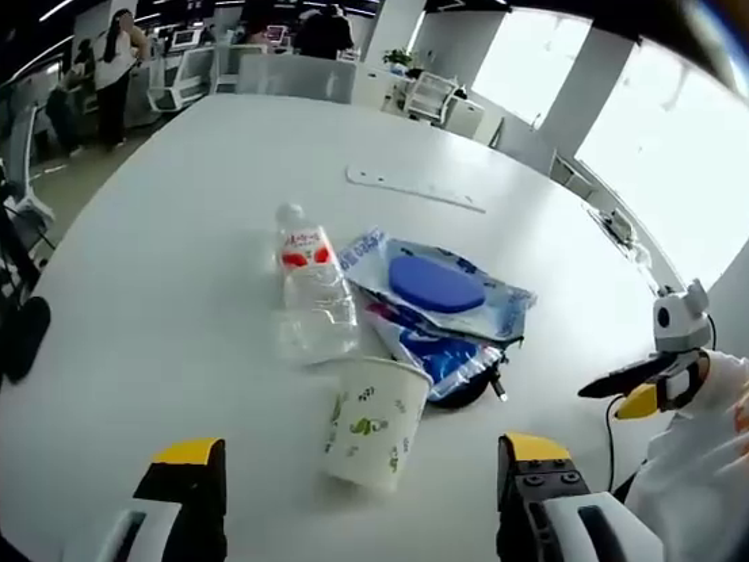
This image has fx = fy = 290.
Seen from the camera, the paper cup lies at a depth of 17.5 centimetres.
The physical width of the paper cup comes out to 5.6 centimetres.
